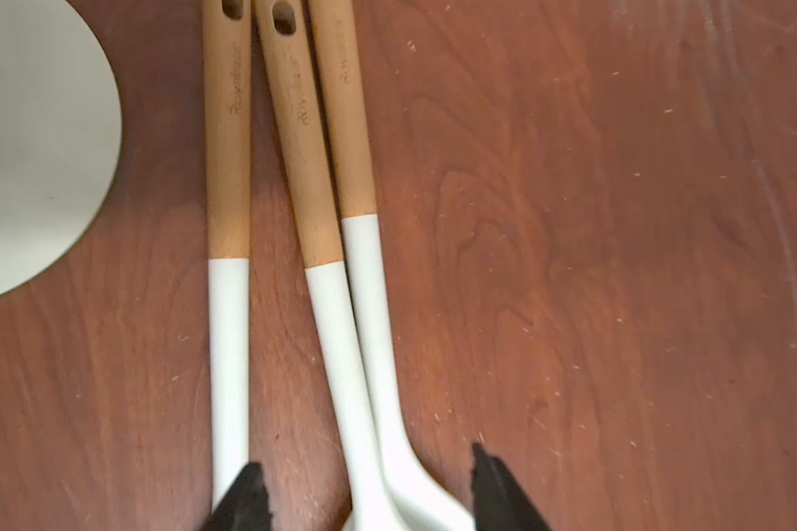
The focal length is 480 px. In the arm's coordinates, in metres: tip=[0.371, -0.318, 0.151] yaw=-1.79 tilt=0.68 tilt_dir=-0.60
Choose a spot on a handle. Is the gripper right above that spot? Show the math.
Handle: pixel (279, 3)
Going straight down, the gripper lands at: (291, 363)
Error right in the picture ≈ -0.012 m
Error up in the picture ≈ 0.156 m
Picture right, in the arm's axes = (cos(yaw), sin(yaw)) = (cos(-1.79), sin(-1.79)) = (-0.217, -0.976)
Picture up, in the arm's axes = (-sin(yaw), cos(yaw)) = (0.976, -0.217)
Move = error right · picture right + error up · picture up = -0.012 · (-0.217, -0.976) + 0.156 · (0.976, -0.217) = (0.155, -0.022) m
Goal = tip + move = (0.371, -0.318) + (0.155, -0.022) = (0.526, -0.340) m
Length of the move = √(0.155² + (-0.022)²) = 0.157 m
Lined up (within 0.02 m)? 0.157 ≥ 0.02, so no
